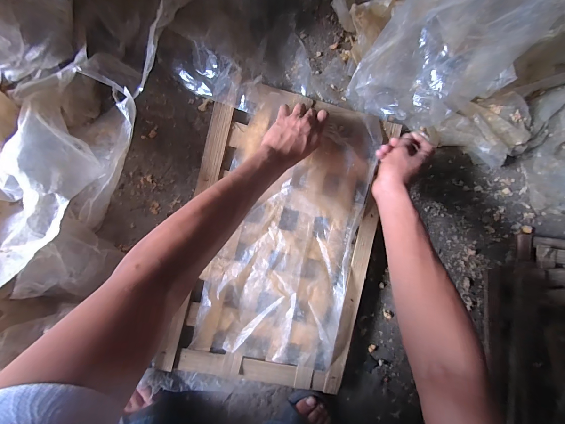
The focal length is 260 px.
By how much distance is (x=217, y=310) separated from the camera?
48.4 centimetres

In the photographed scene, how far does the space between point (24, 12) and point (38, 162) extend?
18.3cm

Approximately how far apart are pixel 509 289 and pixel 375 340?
0.944ft

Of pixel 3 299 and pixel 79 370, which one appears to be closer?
pixel 79 370

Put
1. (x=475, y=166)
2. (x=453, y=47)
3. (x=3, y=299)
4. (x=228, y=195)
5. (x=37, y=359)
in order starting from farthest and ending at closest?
(x=475, y=166) → (x=453, y=47) → (x=3, y=299) → (x=228, y=195) → (x=37, y=359)

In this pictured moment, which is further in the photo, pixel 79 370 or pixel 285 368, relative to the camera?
pixel 285 368

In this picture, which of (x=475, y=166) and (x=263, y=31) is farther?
(x=475, y=166)

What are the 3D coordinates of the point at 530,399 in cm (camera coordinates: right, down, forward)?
(44.9, 34.0, 47.7)

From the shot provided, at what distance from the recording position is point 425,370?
28.0cm

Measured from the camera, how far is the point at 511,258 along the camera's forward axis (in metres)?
0.557

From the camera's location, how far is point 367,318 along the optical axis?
0.557m

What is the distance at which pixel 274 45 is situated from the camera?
1.604 ft

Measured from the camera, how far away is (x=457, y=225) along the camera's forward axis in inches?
22.32

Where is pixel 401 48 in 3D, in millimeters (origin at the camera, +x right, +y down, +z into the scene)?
(201, -274, 442)

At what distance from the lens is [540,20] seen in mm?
408

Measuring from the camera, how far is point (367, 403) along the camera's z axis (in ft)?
1.792

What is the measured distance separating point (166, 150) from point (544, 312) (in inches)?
29.40

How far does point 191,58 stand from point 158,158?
0.183m

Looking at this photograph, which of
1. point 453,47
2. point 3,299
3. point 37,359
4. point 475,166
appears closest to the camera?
point 37,359

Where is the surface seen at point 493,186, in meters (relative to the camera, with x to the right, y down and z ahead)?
(0.450, -0.055, 0.560)

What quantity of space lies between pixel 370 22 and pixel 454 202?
15.60 inches

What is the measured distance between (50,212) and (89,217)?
12.1 centimetres

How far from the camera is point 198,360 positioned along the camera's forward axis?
48.8cm
